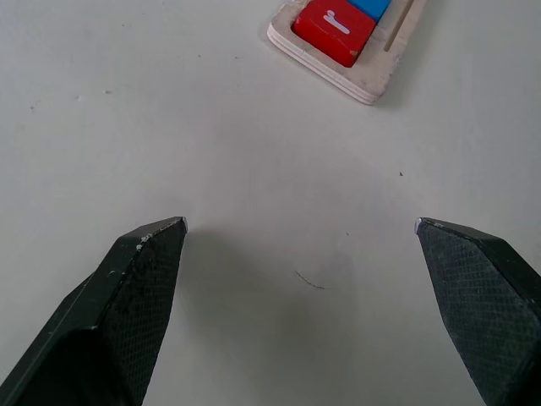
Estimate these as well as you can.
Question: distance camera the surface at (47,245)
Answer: Close to 99 millimetres.

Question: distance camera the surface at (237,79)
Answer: Close to 136 millimetres.

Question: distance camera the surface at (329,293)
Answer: Close to 114 millimetres.

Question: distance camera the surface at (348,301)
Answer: Close to 114 millimetres.

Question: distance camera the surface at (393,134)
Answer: Close to 148 millimetres.

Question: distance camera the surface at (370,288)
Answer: Close to 118 millimetres.

